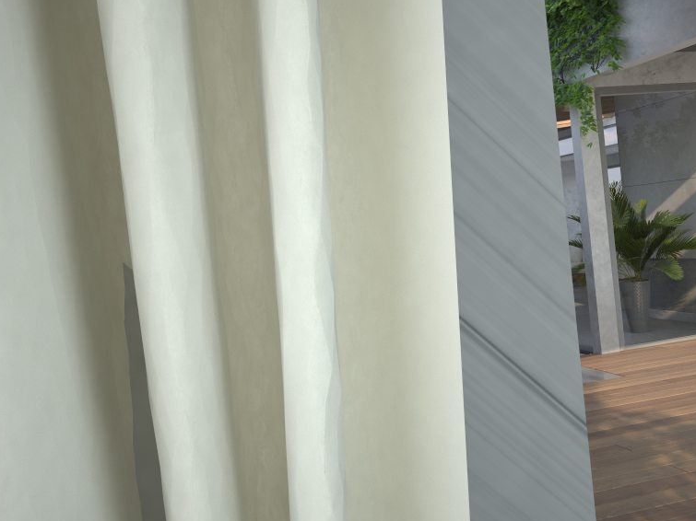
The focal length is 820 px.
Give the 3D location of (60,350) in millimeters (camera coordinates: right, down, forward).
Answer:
(-185, 57, 530)

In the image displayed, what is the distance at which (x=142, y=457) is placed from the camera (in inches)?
26.8

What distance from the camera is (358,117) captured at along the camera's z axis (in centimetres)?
65

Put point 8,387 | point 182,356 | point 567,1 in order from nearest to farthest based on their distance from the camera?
point 8,387, point 182,356, point 567,1

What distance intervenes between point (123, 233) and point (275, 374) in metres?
0.17

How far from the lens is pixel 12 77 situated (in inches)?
19.9

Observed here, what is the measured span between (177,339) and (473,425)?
1.10ft

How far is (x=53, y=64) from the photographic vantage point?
0.60 meters

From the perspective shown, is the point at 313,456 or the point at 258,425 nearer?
the point at 313,456

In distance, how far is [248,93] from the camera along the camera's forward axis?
63 cm

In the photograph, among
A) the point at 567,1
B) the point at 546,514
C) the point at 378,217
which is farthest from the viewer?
the point at 567,1

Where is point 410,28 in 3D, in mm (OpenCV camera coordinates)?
(47, -174, 607)

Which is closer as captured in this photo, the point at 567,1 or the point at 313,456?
the point at 313,456

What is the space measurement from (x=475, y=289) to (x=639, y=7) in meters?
6.96

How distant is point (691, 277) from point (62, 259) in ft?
28.7

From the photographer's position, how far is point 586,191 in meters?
8.05

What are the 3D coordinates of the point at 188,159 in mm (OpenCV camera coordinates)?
(-106, -68, 546)

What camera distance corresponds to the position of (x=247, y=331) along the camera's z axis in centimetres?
66

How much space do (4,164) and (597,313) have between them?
8068mm

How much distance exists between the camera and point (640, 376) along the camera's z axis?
6.90 meters

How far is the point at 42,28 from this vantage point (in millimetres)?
575

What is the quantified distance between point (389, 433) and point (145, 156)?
296mm

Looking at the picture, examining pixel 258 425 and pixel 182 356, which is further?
pixel 258 425
